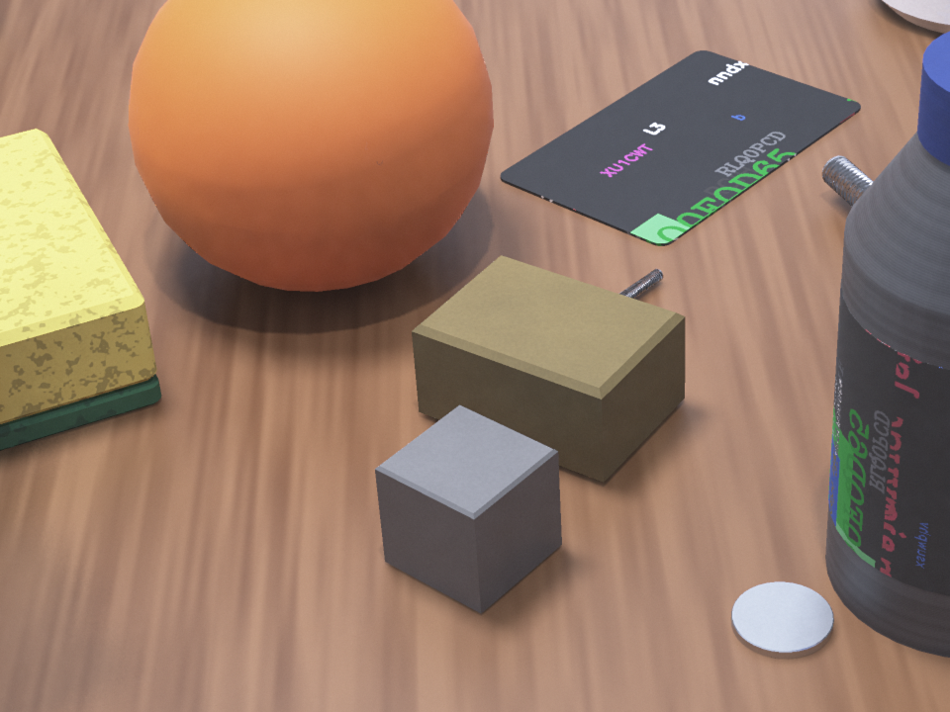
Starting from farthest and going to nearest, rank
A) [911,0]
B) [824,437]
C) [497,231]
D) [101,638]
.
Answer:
[911,0] > [497,231] > [824,437] > [101,638]

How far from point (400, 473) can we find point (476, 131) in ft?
0.34

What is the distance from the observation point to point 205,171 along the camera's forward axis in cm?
44.2

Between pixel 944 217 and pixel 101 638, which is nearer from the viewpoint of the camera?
pixel 944 217

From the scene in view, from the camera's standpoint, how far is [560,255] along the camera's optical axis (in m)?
0.49

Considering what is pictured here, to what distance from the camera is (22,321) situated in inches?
16.91

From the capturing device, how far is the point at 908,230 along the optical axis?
338 mm

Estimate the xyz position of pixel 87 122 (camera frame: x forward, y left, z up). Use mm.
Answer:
(557, 105, 64)

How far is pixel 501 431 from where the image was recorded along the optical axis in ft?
1.30

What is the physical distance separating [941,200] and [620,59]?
24.5cm

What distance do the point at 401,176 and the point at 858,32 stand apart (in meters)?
0.19

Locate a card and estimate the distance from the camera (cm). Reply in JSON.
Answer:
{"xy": [680, 146], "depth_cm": 52.7}

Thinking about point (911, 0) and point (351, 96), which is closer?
point (351, 96)

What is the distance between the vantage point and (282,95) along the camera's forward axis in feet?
1.42

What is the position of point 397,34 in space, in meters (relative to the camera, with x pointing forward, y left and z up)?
(0.442, 0.017, 0.069)

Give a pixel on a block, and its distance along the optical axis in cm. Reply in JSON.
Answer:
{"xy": [553, 363], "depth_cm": 41.5}

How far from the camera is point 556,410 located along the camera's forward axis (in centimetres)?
41.6

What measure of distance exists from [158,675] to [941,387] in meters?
0.15

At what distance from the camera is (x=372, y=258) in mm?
456
